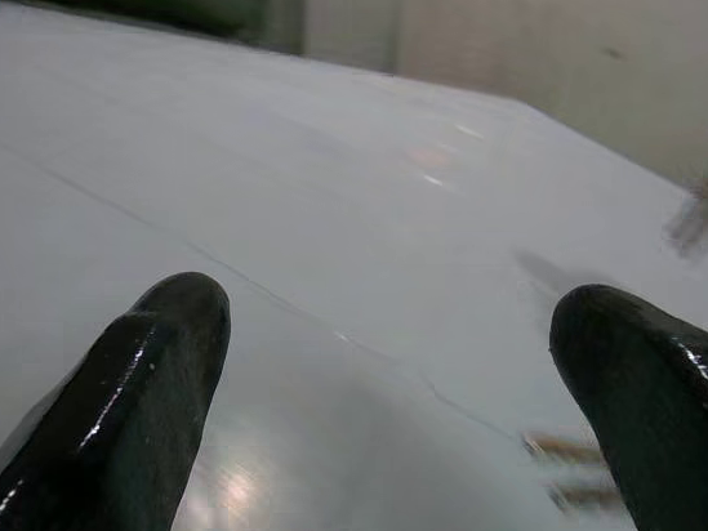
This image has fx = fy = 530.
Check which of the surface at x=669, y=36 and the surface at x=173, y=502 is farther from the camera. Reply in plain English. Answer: It would be the surface at x=669, y=36.
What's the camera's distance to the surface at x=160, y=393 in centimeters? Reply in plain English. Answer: Its depth is about 6.9 centimetres.
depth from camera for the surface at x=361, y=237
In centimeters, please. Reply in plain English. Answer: The camera is 28.5 centimetres from the surface at x=361, y=237.
